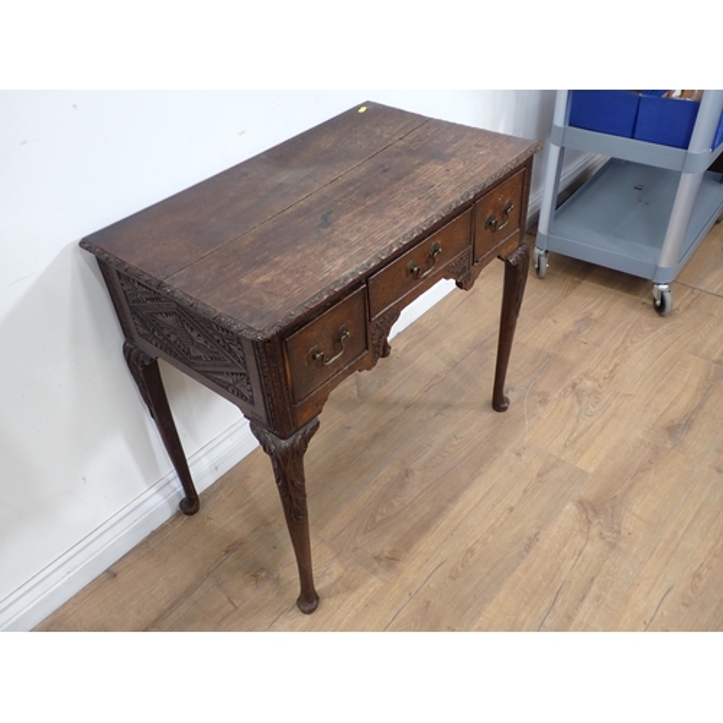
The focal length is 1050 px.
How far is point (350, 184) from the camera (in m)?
2.149
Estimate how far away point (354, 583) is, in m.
2.360
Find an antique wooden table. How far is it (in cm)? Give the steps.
Pixel: (311, 272)
Edges: (138, 385), (532, 142)
Span in the image = √((532 - 138)² + (385 - 142)²) = 463 px
Real span ≈ 90.1 cm
Distance from the camera = focal length · real span / span in the image = 1050 · 90.1 / 463 = 204.3 cm
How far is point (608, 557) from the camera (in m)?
2.383
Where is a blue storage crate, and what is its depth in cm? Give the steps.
Pixel: (605, 110)
Edges: (570, 107), (636, 114)
Span in the image = √((636 - 570)² + (114 - 107)²) = 66 px
Real span ≈ 18.8 cm
Distance from the camera = focal length · real span / span in the image = 1050 · 18.8 / 66 = 299.1 cm
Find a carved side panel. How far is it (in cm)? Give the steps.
Pixel: (188, 339)
Edges: (119, 279), (253, 398)
Span in the image = √((253 - 119)² + (398 - 279)²) = 179 px
Real span ≈ 34.1 cm
Distance from the camera = focal length · real span / span in the image = 1050 · 34.1 / 179 = 200.0 cm
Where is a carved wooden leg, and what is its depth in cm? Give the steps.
Pixel: (294, 501)
Edges: (285, 440), (311, 612)
Span in the image = √((311 - 285)² + (612 - 440)²) = 174 px
Real span ≈ 33.8 cm
Distance from the camera = focal length · real span / span in the image = 1050 · 33.8 / 174 = 204.0 cm
